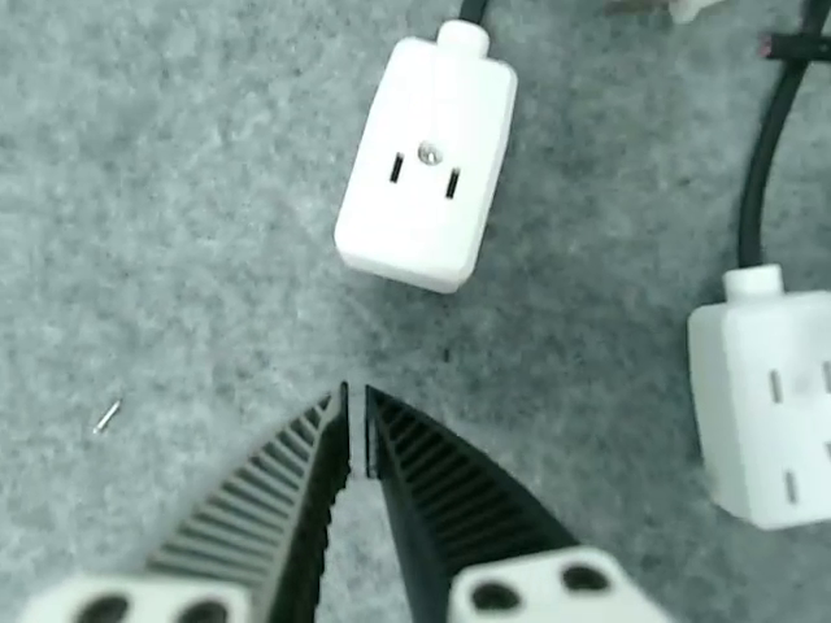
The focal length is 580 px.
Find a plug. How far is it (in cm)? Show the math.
Position in the image: (431, 152)
Edge pixels: (364, 132), (499, 170)
Size in the image = √((499 − 364)² + (170 − 132)²) = 140 px
True size ≈ 2.9 cm
Depth = focal length × true size / size in the image = 580 × 2.9 / 140 = 12.0 cm
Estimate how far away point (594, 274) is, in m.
0.143
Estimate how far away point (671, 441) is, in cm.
14.4
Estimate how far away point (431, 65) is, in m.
0.124
